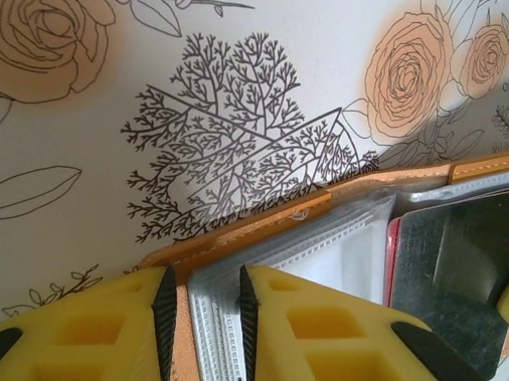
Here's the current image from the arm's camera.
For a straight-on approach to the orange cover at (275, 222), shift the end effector 2 cm to the right and 1 cm up.
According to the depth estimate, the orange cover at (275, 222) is 11 cm from the camera.
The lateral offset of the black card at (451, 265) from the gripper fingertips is 9 cm to the right.
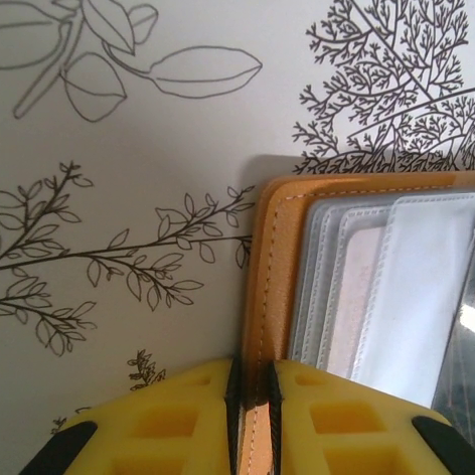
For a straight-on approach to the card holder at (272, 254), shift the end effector 0 cm to the right and 3 cm up.
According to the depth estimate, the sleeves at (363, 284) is 9 cm from the camera.
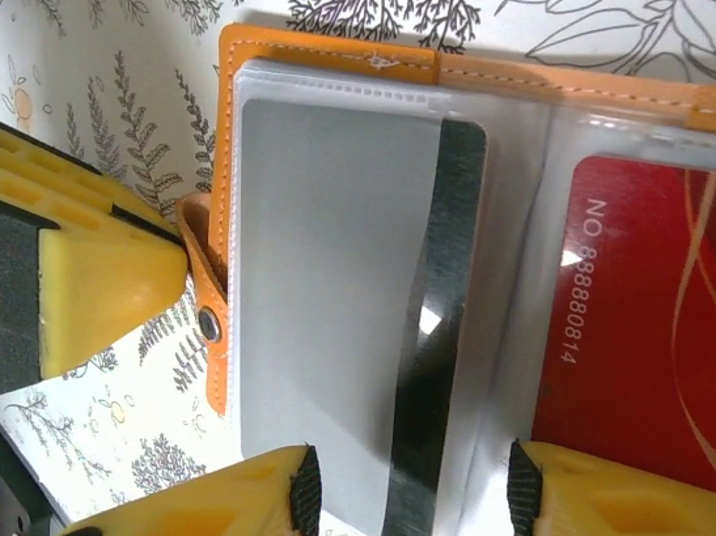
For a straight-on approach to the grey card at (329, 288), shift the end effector 2 cm to the left and 3 cm up.
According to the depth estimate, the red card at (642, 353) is 7 cm from the camera.
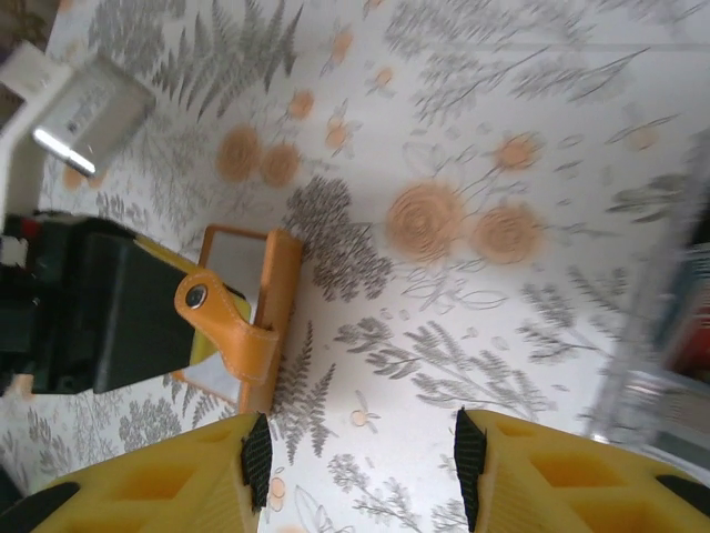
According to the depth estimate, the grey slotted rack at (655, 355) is 12 cm from the camera.
